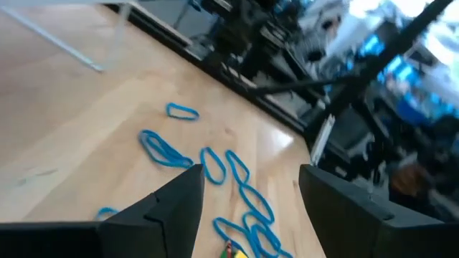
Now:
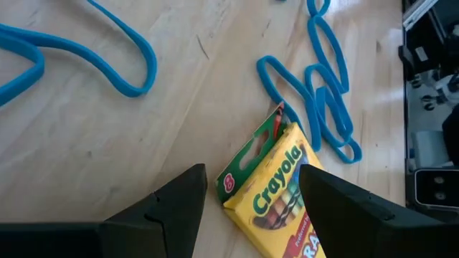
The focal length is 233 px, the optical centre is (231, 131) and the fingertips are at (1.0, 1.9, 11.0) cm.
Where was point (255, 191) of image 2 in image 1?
out of view
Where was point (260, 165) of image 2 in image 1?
out of view
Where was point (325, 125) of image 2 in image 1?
[261, 246]
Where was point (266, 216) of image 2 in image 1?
out of view
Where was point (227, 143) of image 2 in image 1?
out of view
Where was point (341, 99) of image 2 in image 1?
[269, 228]
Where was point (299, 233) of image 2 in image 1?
out of view
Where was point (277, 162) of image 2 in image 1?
out of view
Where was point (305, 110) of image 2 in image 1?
[246, 240]
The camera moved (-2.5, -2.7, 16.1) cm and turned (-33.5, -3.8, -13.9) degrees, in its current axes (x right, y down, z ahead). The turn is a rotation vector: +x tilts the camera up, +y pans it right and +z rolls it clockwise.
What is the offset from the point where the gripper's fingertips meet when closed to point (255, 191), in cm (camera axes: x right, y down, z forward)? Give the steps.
Same point in image 1: out of view, so can't triangulate
Estimated depth ≈ 11.5 cm
Right of the camera = (x − centre x) × depth / focal length = (255 − 231) × 11.5 / 233 = 1.2 cm
Down from the camera = (y − centre y) × depth / focal length = (191 − 131) × 11.5 / 233 = 3.0 cm
From the fingertips = (right, down, depth) − fingertips = (1.2, 3.0, 11.5) − (1.0, 1.9, 11.0) = (0.2, 1.1, 0.5) cm
Between the fingers? maybe
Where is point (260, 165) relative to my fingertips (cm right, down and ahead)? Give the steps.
Same point in image 1: out of view, so can't triangulate
Estimated depth ≈ 12.5 cm
Right of the camera = (x − centre x) × depth / focal length = (260 − 231) × 12.5 / 233 = 1.6 cm
Down from the camera = (y − centre y) × depth / focal length = (165 − 131) × 12.5 / 233 = 1.8 cm
From the fingertips = (right, down, depth) − fingertips = (1.6, 1.8, 12.5) − (1.0, 1.9, 11.0) = (0.6, -0.1, 1.5) cm
Between the fingers? maybe
